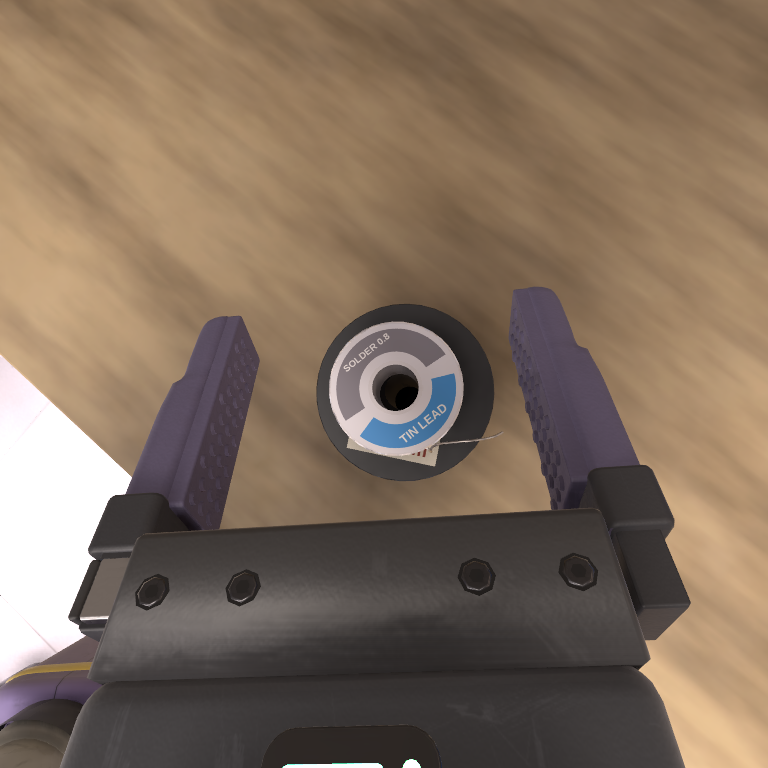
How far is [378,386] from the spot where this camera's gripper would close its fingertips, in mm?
81

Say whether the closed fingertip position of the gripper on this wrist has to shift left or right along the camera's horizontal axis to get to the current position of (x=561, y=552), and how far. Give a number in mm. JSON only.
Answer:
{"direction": "right", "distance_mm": 25}

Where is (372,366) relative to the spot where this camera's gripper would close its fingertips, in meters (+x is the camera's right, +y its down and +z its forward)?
(-0.003, 0.009, 0.059)

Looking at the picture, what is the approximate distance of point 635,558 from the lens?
0.07 metres

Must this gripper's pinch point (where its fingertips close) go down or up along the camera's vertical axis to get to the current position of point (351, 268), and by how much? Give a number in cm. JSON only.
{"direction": "up", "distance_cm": 5.5}

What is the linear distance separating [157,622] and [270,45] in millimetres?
361

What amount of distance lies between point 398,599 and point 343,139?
30.6 centimetres

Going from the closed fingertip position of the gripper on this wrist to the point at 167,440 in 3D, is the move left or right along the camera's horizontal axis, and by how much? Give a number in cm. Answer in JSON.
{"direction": "left", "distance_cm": 4.2}

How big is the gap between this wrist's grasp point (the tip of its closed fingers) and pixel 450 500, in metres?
0.18

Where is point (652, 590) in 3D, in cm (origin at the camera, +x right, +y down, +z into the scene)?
(3.9, 3.0, 7.0)

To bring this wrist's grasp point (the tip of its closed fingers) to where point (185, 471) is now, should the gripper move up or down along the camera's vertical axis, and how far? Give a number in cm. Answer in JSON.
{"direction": "down", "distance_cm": 3.2}

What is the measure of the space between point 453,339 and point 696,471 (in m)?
0.17

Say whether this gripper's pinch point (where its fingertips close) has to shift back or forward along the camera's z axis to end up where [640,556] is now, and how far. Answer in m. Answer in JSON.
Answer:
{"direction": "back", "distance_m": 0.056}

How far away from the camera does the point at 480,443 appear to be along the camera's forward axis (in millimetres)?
281

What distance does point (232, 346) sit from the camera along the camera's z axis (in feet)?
0.39

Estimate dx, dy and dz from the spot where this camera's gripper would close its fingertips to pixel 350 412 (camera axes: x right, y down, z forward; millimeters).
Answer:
(-11, 26, 58)

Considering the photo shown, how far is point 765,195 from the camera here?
0.28 meters

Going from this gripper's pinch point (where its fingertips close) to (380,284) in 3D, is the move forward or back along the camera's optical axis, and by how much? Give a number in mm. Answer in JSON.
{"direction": "forward", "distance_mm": 166}

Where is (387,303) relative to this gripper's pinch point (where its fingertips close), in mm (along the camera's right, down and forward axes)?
(4, -33, 165)

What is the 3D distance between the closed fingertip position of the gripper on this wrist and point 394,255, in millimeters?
179
